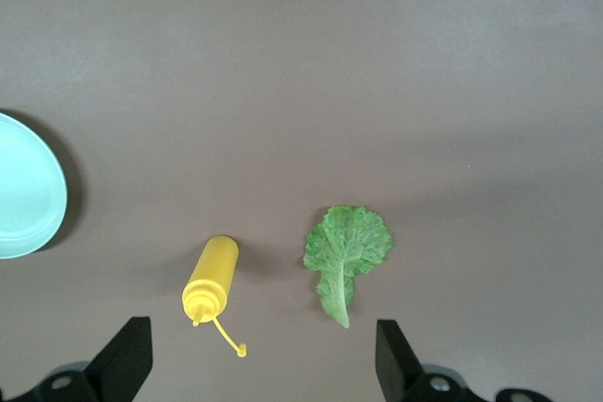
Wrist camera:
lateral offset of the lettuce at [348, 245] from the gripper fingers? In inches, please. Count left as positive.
-3.5
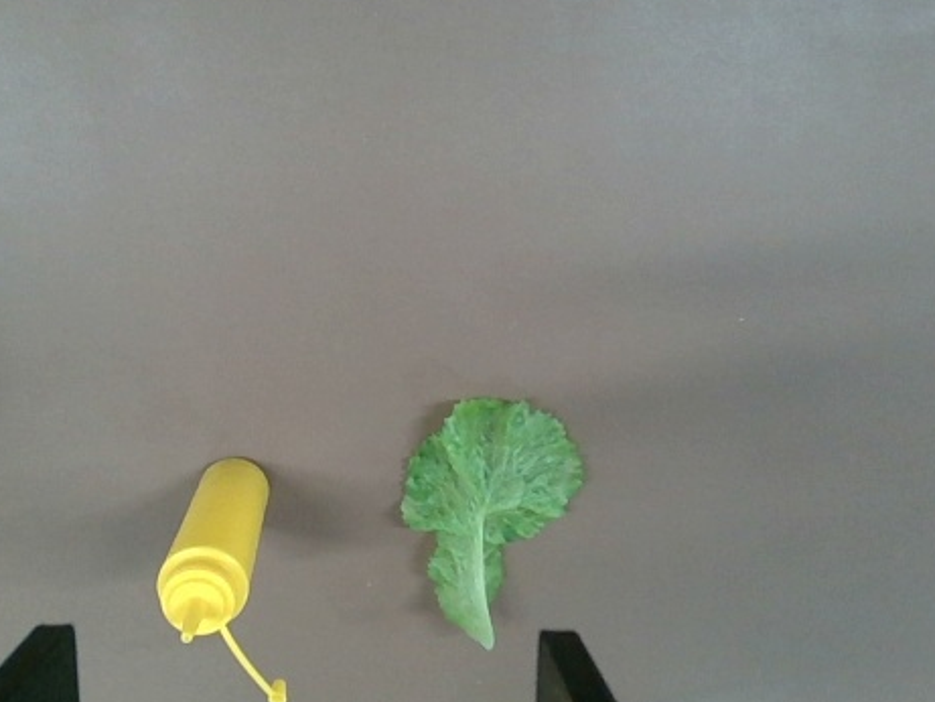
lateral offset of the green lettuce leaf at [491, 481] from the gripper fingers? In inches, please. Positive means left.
-3.9
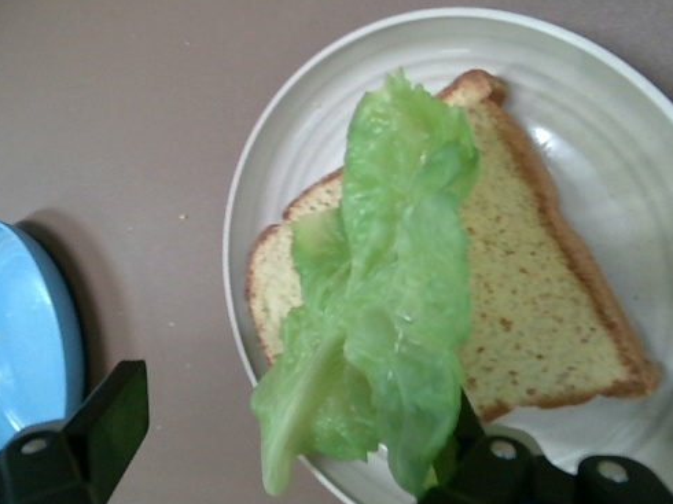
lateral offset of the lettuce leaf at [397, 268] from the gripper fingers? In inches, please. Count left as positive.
-1.1
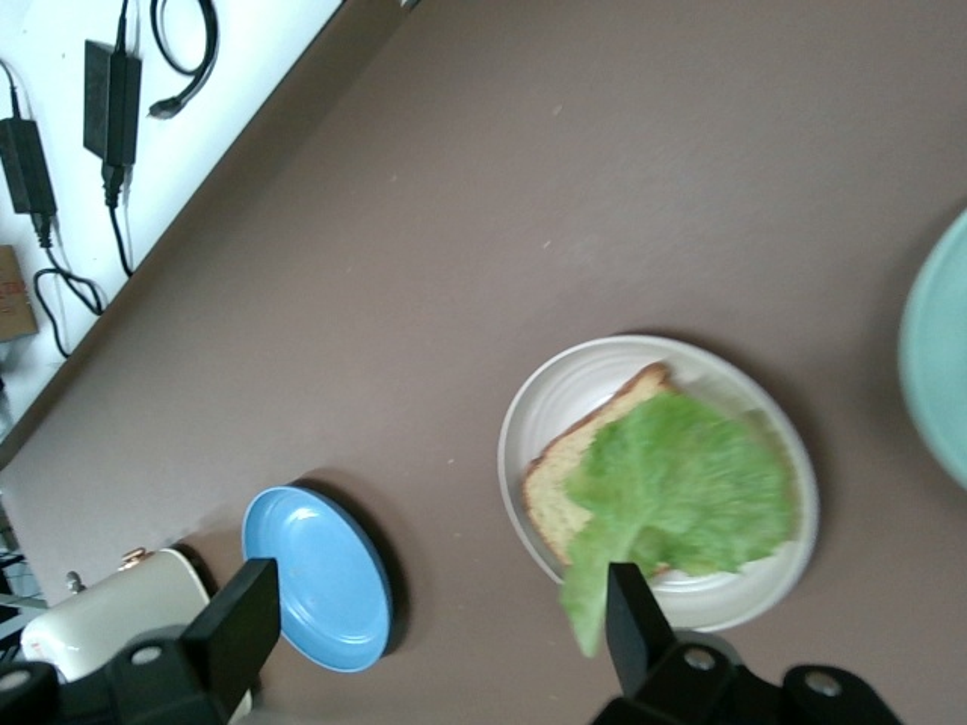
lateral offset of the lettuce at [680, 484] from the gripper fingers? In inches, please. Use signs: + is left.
-4.8
